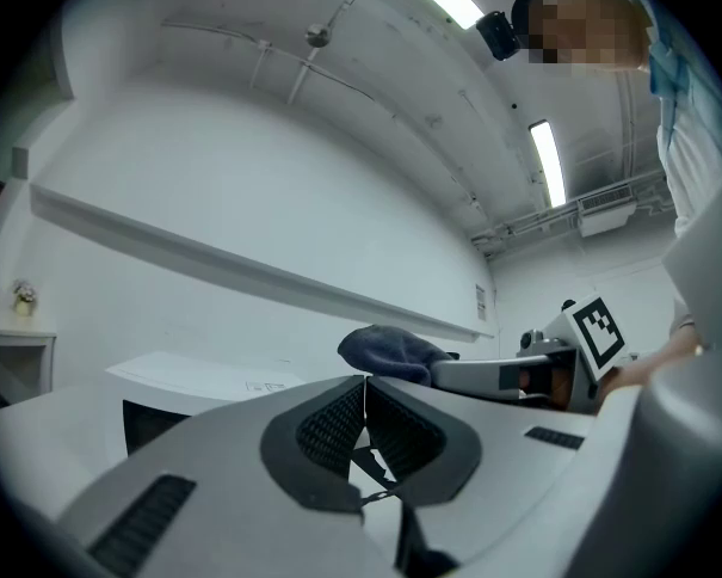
**Question:** what is distance of the surface at (x=433, y=394) to the camera
**Answer:** ~7.7 cm.

**Question:** For this image, determine the depth of the surface at (x=357, y=282).
**Answer:** ~118.1 cm.

**Question:** What's the depth of the surface at (x=377, y=214) in this frame?
**Answer:** ~145.3 cm.

